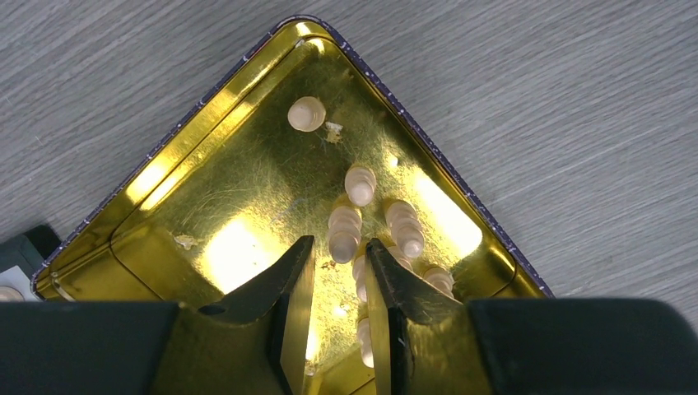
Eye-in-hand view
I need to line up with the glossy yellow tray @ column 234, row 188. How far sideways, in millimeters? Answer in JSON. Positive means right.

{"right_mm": -55}

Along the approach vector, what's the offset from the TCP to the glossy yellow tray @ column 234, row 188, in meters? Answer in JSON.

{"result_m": 0.044}

